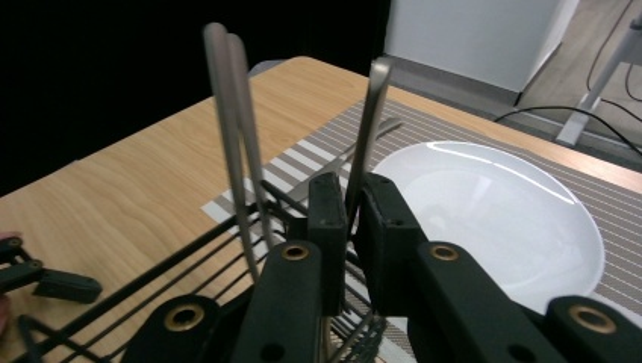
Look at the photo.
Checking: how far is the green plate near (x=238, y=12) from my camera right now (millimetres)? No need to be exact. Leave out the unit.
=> Not in view.
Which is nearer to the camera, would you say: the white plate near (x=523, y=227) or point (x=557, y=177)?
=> white plate near (x=523, y=227)
